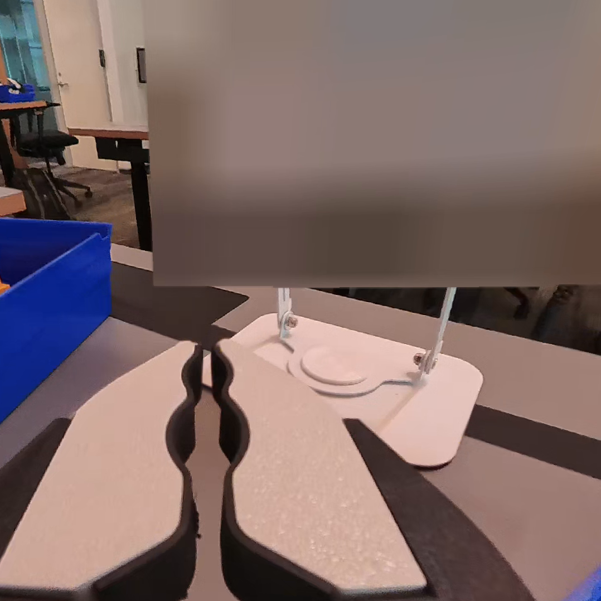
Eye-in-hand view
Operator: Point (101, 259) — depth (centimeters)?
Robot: Approximately 45 cm.
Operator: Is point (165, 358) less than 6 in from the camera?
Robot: yes
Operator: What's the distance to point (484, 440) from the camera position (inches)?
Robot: It's roughly 14 in from the lens.
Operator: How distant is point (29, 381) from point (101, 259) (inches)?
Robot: They're about 6 in apart.
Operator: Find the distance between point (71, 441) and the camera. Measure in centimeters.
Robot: 8 cm from the camera.
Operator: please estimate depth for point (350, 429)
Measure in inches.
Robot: Somewhere near 4 in.
